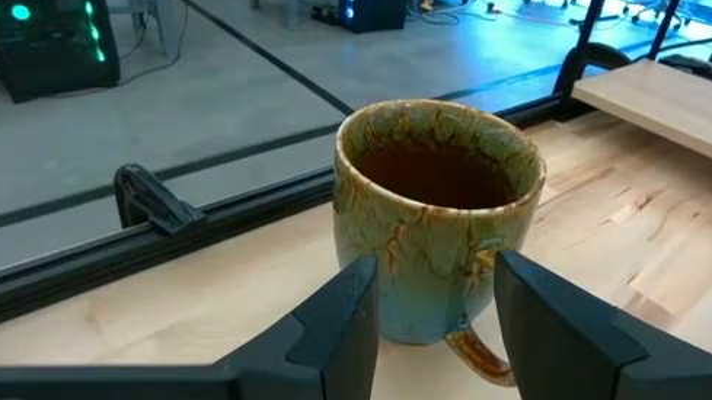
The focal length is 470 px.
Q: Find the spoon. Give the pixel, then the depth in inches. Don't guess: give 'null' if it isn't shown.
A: null
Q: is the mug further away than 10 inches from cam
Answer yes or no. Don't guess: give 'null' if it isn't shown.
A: no
